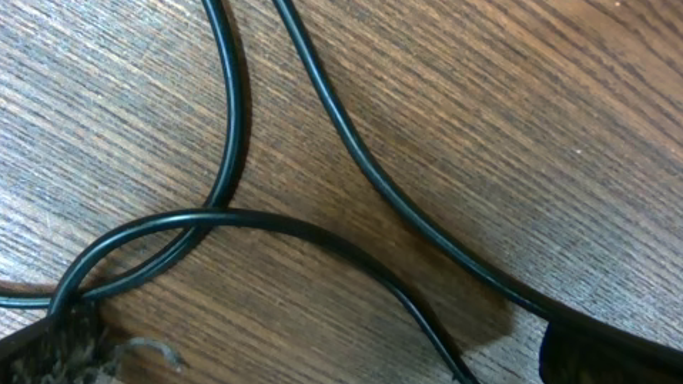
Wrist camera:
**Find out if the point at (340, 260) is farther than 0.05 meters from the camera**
yes

